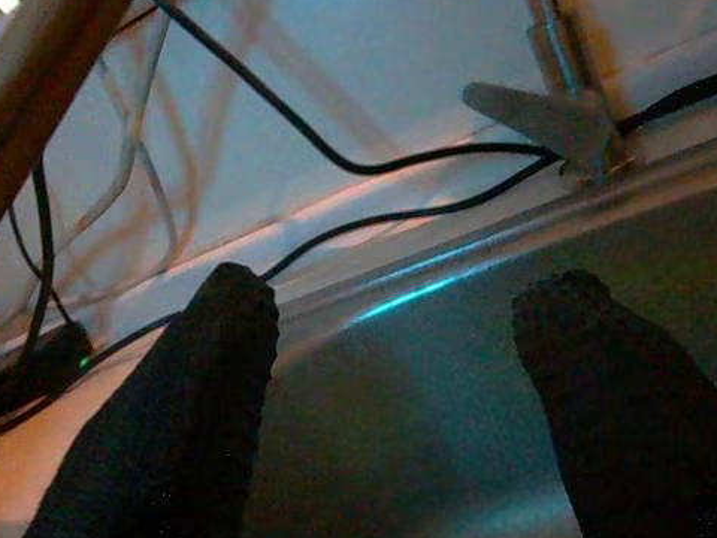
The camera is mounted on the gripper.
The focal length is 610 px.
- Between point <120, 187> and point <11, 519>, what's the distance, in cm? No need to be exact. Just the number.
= 19
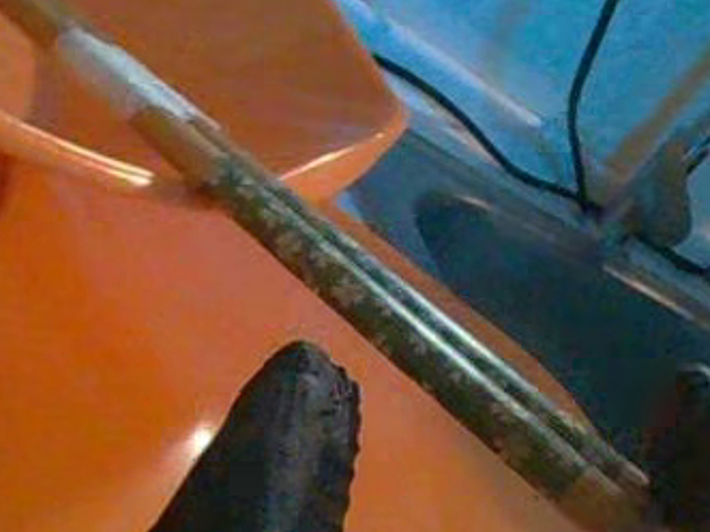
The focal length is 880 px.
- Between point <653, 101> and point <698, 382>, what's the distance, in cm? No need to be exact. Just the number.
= 53
